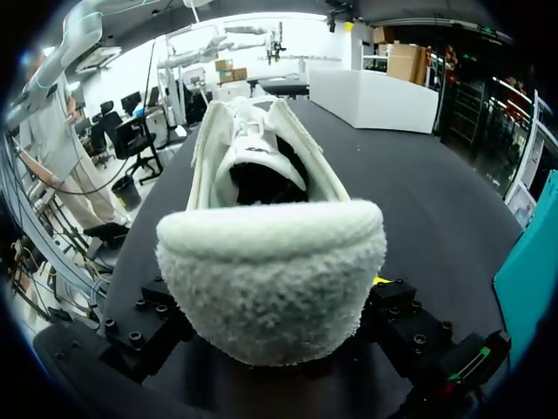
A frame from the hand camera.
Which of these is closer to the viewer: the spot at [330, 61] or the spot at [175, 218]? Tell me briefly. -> It looks like the spot at [175, 218] is nearer.
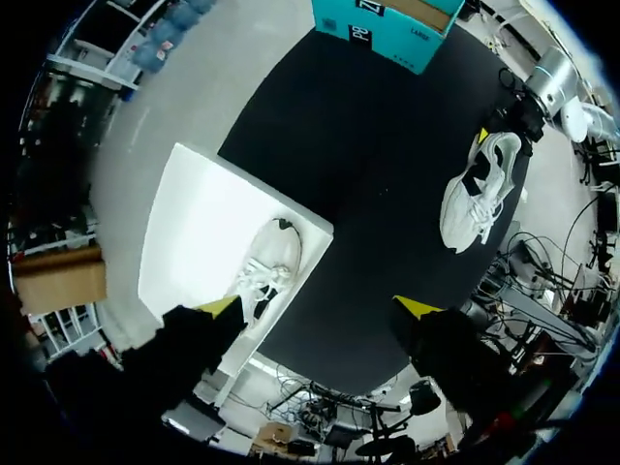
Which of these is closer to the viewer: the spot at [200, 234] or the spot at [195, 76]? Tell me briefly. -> It looks like the spot at [200, 234] is nearer.
